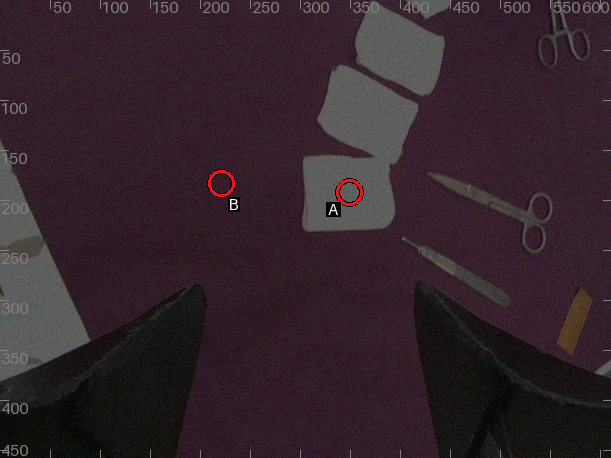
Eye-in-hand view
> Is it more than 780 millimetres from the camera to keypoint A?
No
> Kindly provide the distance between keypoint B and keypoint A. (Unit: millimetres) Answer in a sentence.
My estimate is 86 millimetres.
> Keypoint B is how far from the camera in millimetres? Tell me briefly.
Close to 284 millimetres.
